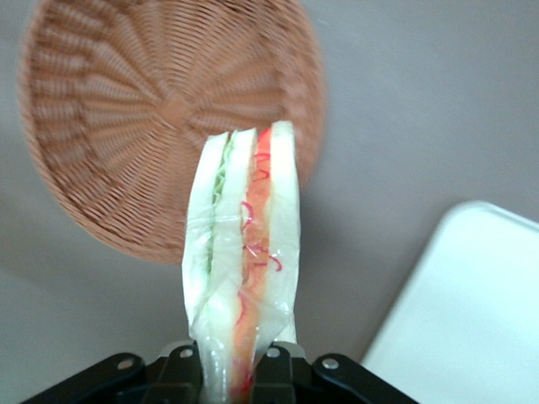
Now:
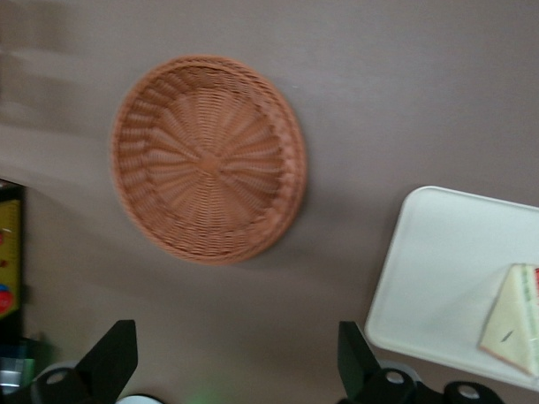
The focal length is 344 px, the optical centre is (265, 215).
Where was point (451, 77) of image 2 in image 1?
out of view
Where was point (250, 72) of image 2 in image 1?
out of view
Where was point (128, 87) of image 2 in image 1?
out of view
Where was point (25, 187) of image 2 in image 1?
out of view
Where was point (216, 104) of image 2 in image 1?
[201, 22]
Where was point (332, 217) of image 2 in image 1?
[337, 224]
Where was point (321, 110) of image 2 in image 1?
[353, 64]
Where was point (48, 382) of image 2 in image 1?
on the gripper
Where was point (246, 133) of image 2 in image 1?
[239, 76]
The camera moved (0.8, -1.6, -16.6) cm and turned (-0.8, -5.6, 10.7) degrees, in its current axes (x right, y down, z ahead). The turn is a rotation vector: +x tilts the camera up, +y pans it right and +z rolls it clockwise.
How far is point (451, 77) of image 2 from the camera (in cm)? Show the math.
Same point in image 1: out of view, so can't triangulate
Estimated depth ≈ 43.9 cm
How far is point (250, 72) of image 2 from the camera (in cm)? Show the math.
Same point in image 1: out of view, so can't triangulate
Estimated depth ≈ 43.3 cm
